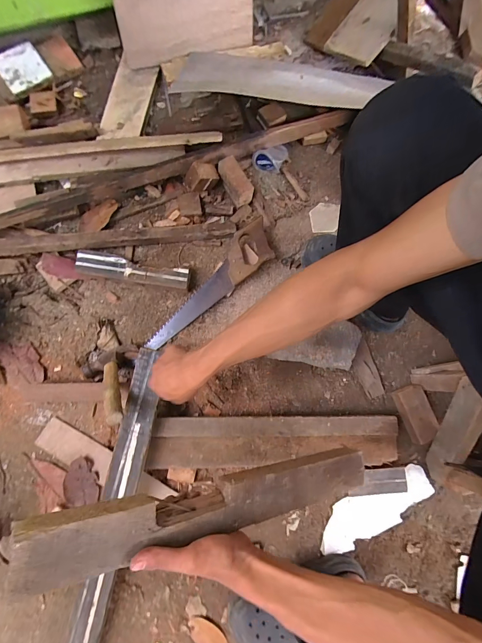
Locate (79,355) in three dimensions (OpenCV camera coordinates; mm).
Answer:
(-353, 77, 675)

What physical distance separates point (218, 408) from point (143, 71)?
81.8cm

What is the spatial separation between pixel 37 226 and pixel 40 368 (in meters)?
0.323

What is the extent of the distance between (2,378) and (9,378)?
0.012 metres

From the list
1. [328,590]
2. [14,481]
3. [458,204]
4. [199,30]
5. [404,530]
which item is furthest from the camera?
[199,30]

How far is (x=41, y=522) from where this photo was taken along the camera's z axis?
0.928 ft

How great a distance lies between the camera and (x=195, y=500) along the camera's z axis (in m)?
0.372

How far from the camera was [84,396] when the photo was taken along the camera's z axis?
60.9 cm

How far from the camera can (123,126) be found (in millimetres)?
775

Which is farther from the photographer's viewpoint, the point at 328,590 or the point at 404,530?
the point at 404,530

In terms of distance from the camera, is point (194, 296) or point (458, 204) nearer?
point (458, 204)

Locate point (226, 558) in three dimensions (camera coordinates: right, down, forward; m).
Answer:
(-0.016, 0.259, 0.324)

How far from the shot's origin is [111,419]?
0.502 m

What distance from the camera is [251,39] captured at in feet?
2.928

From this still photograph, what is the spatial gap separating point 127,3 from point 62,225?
476 mm

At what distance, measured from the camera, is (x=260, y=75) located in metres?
0.765

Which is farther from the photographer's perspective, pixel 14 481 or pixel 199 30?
pixel 199 30

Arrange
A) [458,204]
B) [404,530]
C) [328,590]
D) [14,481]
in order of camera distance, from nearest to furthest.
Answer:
[458,204]
[328,590]
[14,481]
[404,530]

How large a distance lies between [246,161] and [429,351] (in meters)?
0.632

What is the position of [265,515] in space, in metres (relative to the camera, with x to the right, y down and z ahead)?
(0.033, 0.259, 0.400)

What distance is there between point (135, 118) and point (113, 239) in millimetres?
313

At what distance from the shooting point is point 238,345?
40.1 centimetres

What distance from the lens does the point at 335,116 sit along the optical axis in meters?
0.833
